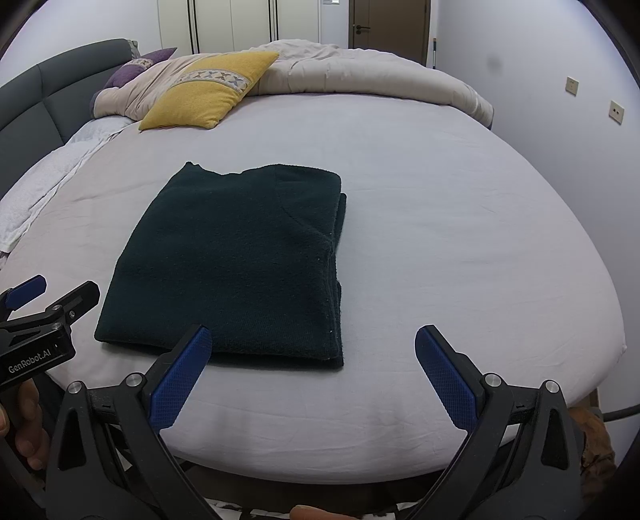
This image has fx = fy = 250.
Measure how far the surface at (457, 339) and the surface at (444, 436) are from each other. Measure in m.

Straight line: 0.090 metres.

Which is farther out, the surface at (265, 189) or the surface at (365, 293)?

I think the surface at (265, 189).

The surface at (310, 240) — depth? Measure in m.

I'd estimate 0.226 metres.

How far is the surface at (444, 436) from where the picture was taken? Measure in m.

Close to 0.136 metres.

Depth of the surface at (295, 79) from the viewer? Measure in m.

About 0.727 metres from the camera.

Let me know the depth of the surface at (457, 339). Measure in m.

I'd estimate 0.191 metres.

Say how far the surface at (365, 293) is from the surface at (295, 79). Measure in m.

It comes to 0.854 metres.

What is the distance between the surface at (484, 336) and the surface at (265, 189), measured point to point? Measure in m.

Best guess: 0.291 metres.

